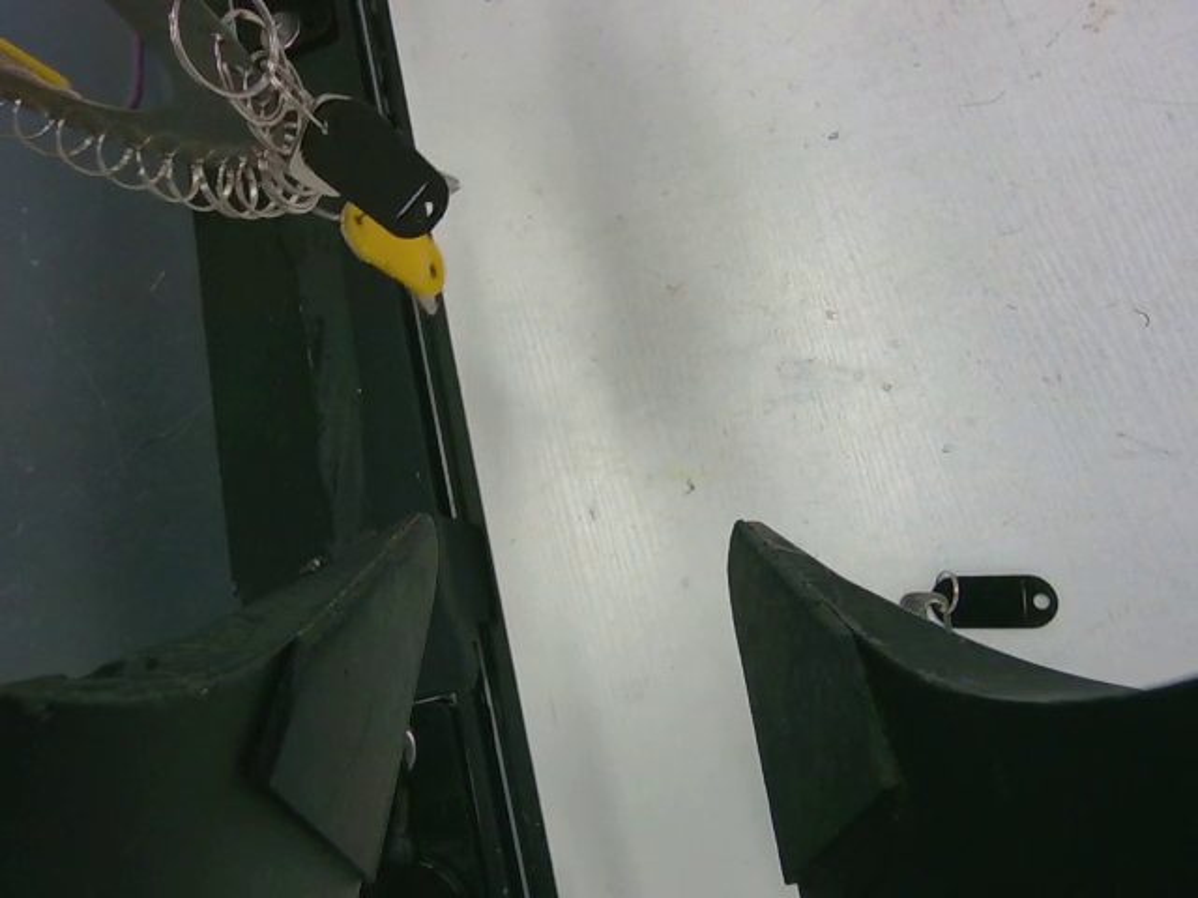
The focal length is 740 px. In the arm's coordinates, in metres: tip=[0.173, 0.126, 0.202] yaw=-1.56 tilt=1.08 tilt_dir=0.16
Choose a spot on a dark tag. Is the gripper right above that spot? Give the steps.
Dark tag: pixel (993, 603)
Spot straight below the gripper: (705, 567)
Gap right in the image ≈ 0.121 m
Gap up in the image ≈ -0.016 m
Image right, in the arm's axes = (cos(yaw), sin(yaw)) = (cos(-1.56), sin(-1.56)) = (0.011, -1.000)
Image up, in the arm's axes = (-sin(yaw), cos(yaw)) = (1.000, 0.011)
Move = gap right × image right + gap up × image up = 0.121 × (0.011, -1.000) + (-0.016) × (1.000, 0.011) = (-0.015, -0.121) m
Target = tip + move = (0.173, 0.126) + (-0.015, -0.121) = (0.158, 0.005) m
Length of the move = √((-0.015)² + (-0.121)²) = 0.122 m
Lined up (within 0.02 m)? 0.122 ≥ 0.02, so no
